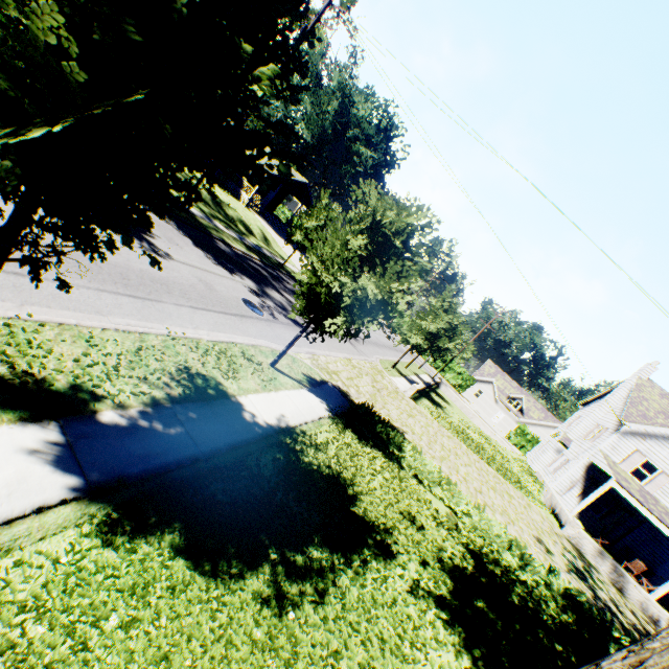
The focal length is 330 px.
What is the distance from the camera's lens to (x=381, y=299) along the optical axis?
8.75 m

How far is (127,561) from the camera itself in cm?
365

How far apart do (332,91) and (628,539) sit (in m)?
89.8

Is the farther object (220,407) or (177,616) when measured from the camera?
(220,407)

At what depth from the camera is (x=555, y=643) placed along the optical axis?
7.36 metres

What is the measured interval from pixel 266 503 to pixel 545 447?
30.8 m

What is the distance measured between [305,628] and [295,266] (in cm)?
3077

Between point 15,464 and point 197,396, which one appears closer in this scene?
point 15,464

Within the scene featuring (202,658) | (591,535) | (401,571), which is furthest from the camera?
(591,535)

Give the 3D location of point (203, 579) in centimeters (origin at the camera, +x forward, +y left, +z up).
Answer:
(396, 155, -290)

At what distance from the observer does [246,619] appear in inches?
155

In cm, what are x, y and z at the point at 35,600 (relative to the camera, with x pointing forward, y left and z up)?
(292, 261, -232)

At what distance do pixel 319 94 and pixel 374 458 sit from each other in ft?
288

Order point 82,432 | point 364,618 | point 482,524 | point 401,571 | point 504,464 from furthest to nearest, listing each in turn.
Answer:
point 504,464 → point 482,524 → point 401,571 → point 364,618 → point 82,432

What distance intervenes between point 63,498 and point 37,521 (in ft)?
1.09

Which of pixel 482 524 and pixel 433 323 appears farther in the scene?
pixel 433 323

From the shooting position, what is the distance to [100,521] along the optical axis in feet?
12.4

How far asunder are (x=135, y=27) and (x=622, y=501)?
104ft

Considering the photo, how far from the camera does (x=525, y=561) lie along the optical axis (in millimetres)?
9719

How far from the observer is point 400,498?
8.97 m

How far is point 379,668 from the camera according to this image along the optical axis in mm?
4379

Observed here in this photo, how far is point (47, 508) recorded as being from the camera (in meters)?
3.52

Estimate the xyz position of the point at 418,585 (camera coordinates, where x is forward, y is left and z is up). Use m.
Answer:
(6.32, -1.59, -4.75)
